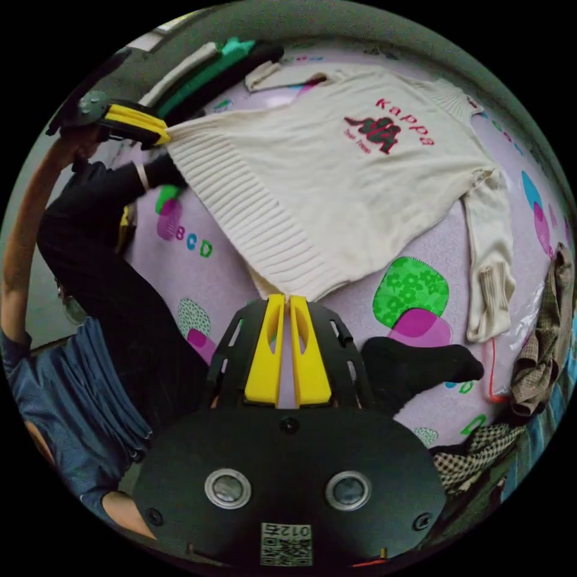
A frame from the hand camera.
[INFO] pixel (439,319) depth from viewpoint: 8.0 in
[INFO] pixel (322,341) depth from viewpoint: 3.2 in
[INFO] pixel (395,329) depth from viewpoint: 8.8 in
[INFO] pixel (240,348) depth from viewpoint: 3.0 in
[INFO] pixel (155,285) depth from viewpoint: 14.5 in
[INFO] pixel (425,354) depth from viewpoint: 8.4 in
